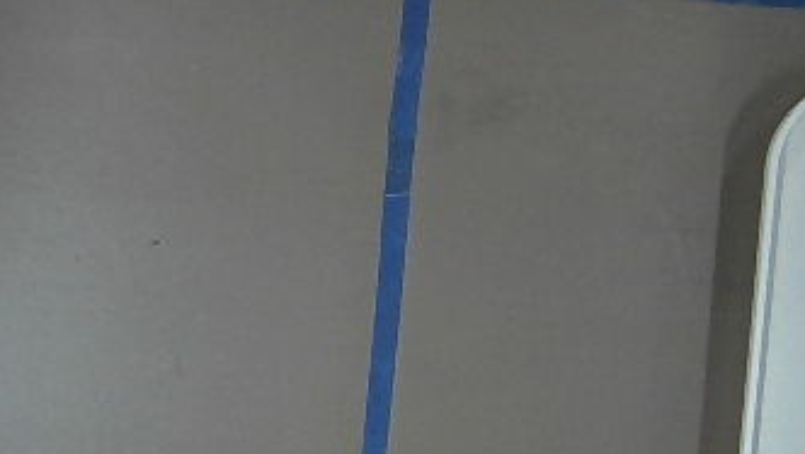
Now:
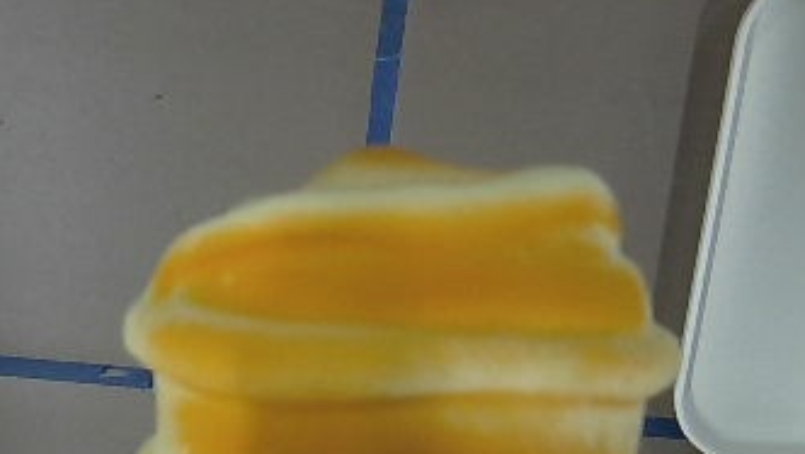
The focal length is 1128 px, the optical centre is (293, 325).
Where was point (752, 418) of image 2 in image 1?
out of view
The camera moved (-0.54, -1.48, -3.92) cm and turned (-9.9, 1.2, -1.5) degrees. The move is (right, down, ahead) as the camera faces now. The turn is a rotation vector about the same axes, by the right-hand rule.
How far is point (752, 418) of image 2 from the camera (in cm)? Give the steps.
In image 1: out of view, so can't triangulate
Depth by eye ≈ 51.8 cm
